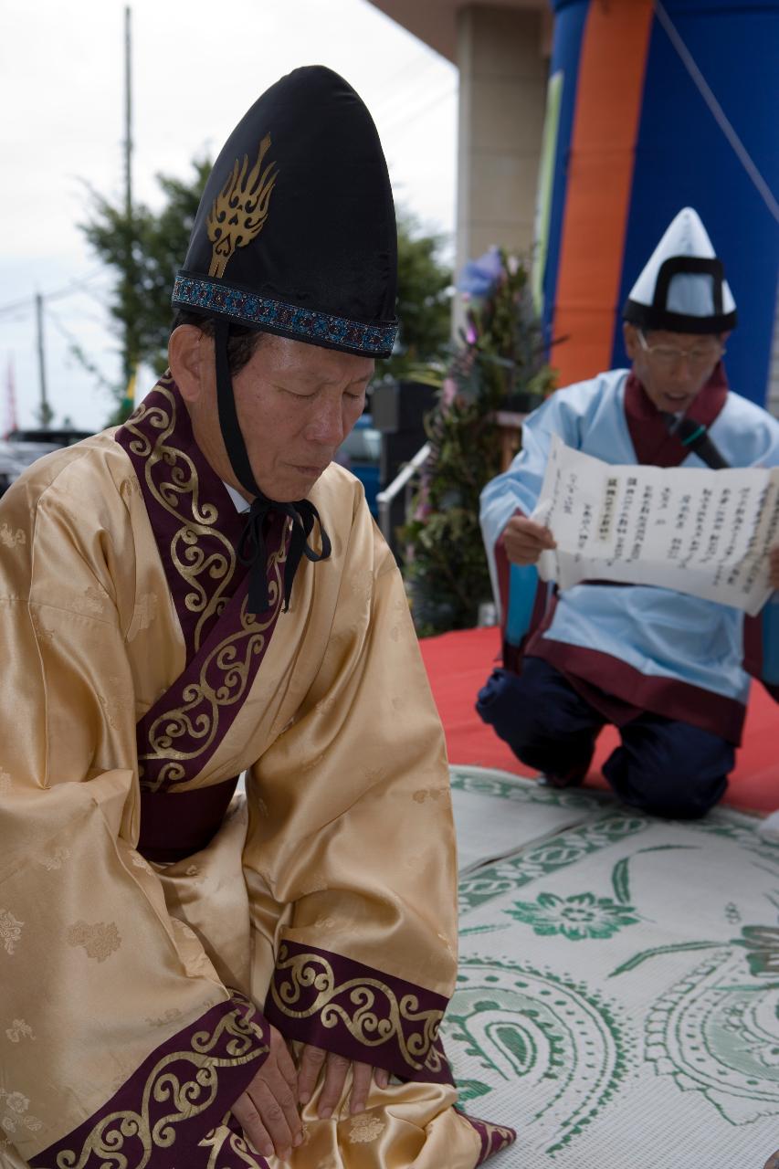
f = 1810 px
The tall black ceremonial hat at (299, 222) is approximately 0.21 meters in width.
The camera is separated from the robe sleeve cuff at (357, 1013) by 1.93 meters.
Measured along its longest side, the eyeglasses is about 0.13 meters.
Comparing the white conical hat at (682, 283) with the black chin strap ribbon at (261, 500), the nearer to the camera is the black chin strap ribbon.
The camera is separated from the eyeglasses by 2.93 meters.
